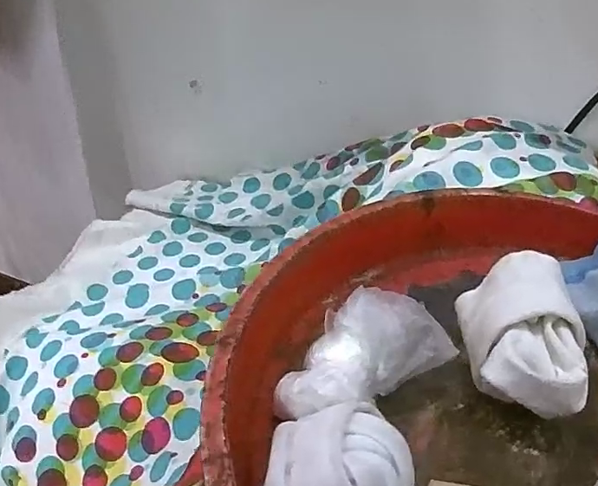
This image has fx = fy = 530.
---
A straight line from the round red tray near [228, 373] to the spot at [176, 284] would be 31.7 cm long.
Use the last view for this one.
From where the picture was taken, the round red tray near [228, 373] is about 20.0 cm away.
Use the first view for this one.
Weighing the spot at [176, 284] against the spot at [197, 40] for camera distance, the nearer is the spot at [176, 284].
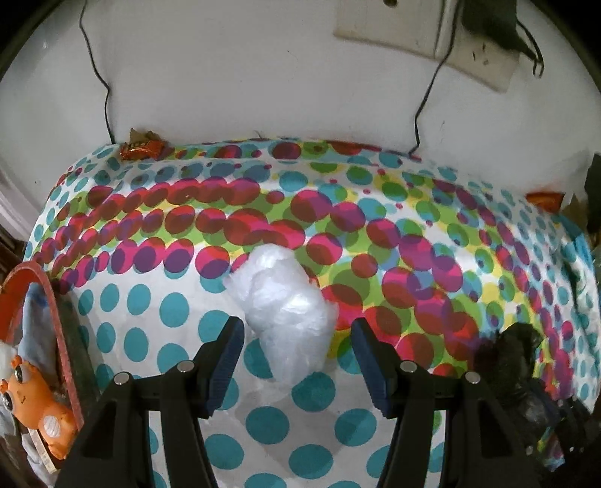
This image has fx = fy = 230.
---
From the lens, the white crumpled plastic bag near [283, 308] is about 10.1 cm away.
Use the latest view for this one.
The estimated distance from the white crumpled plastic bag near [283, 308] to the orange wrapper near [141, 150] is 26.1 cm.
